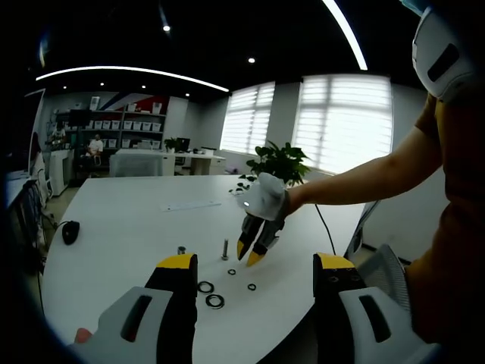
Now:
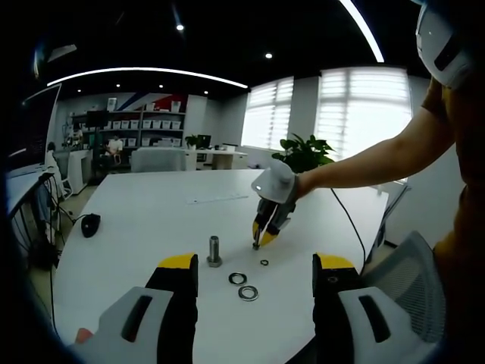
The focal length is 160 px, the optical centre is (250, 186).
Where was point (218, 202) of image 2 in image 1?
[193, 210]
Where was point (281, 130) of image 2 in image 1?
[260, 134]
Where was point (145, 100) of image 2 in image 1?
[127, 100]
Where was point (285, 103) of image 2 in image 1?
[265, 108]
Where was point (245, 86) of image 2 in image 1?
[226, 89]
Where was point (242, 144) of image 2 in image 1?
[221, 148]
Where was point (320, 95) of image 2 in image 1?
[300, 101]
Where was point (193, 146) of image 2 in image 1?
[172, 149]
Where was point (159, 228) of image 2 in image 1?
[137, 236]
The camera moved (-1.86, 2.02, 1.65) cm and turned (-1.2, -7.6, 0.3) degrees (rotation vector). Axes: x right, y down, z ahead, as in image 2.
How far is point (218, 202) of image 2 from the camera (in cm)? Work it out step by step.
Match in image 1: (193, 210)
Lens distortion: small
Corrected for the turn = (193, 210) rotated by (1.2, 7.6, -0.3) degrees = (216, 206)
Shift in y = 206 - 202 = 4 px, too small to triangulate
Depth by eye ≈ 64.7 cm
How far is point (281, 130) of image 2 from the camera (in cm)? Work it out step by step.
Match in image 1: (260, 134)
Lens distortion: small
Corrected for the turn = (260, 134) rotated by (1.2, 7.6, -0.3) degrees = (281, 129)
Shift in y = 129 - 130 = -1 px, too small to triangulate
Depth by eye ≈ 321.8 cm
